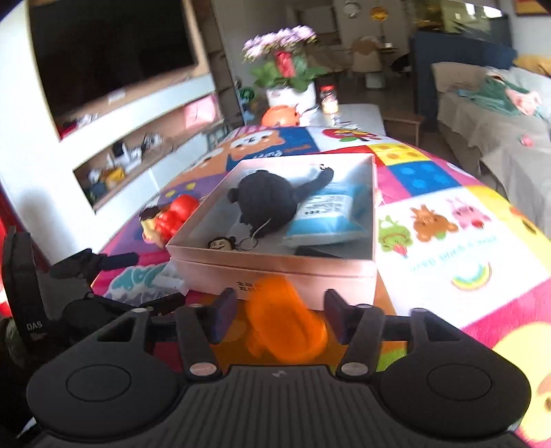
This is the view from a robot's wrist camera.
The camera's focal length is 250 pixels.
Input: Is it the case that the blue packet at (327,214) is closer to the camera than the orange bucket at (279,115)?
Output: Yes.
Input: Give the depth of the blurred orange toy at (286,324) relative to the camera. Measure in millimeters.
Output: 137
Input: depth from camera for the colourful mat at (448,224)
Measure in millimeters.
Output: 267
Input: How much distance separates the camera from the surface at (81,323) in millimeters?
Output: 159
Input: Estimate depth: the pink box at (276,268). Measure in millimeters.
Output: 210
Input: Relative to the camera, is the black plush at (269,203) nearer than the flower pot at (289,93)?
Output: Yes.
